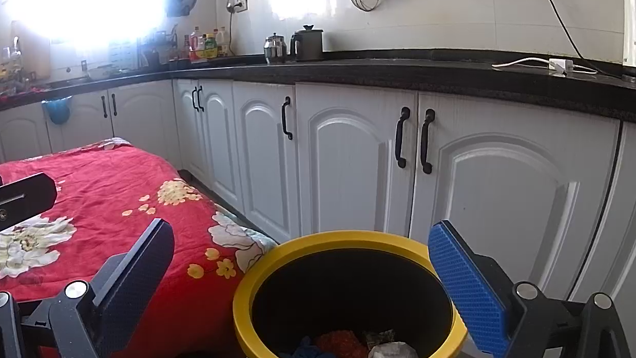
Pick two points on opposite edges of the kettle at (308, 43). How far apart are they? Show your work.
Real size ≈ 15.4 cm
Opposite edges: (290, 43), (322, 43)
Apparent size = 322 - 290 = 32 px
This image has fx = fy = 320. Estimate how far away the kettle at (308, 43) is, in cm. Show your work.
Distance from the camera = focal length · real size / apparent size = 320 · 15.4 / 32 = 154.0 cm
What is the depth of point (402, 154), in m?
0.64
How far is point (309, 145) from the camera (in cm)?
88.1
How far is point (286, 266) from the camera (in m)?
0.41
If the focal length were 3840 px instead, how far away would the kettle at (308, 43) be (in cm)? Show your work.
Distance from the camera = focal length · real size / apparent size = 3840 · 15.4 / 32 = 1848.0 cm
